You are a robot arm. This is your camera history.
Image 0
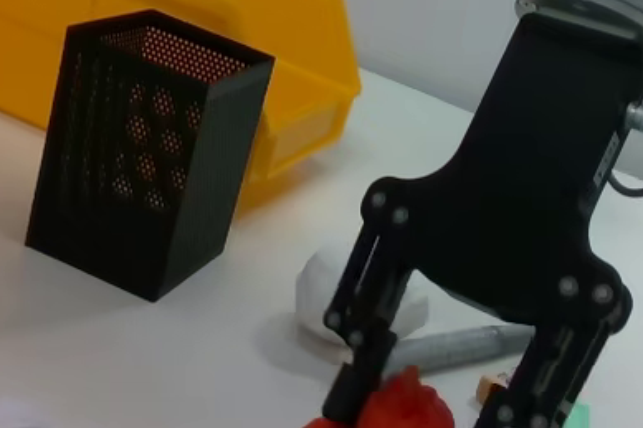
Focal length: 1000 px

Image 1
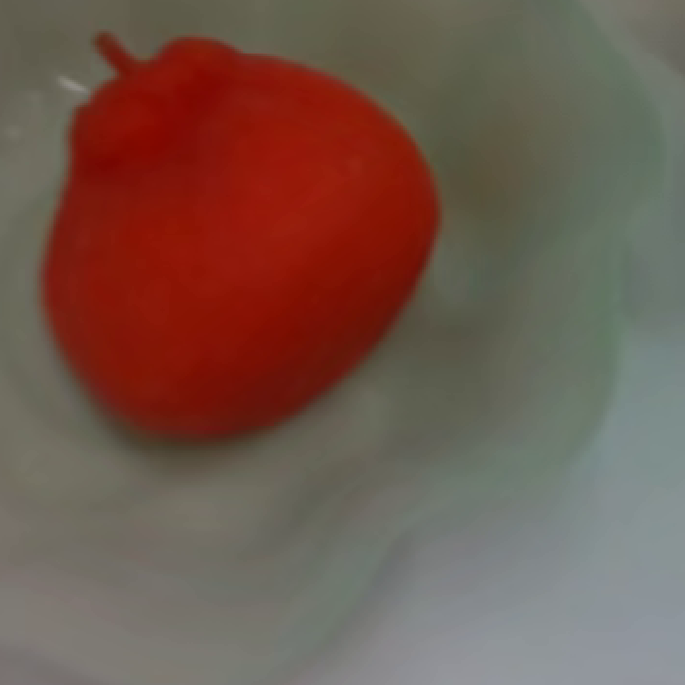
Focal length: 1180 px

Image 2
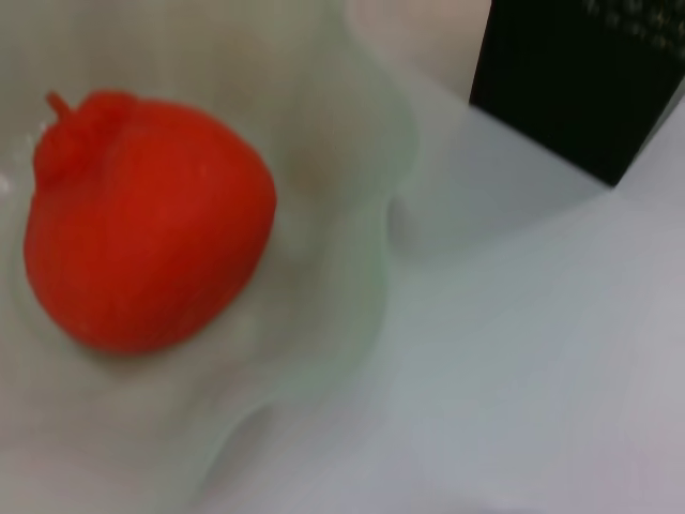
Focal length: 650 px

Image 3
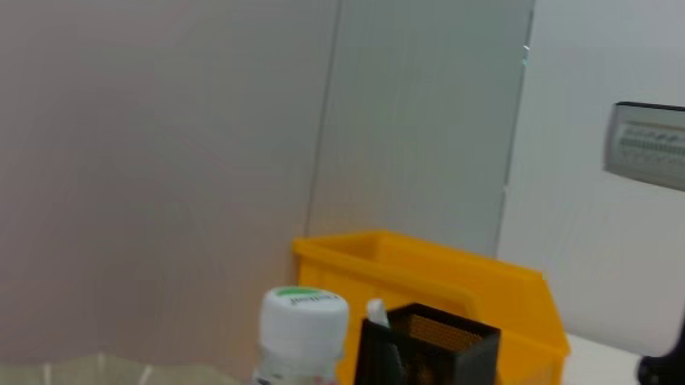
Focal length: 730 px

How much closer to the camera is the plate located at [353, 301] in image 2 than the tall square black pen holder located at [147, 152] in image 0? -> 19.3cm.
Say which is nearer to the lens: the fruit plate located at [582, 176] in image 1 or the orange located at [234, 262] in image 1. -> The orange.
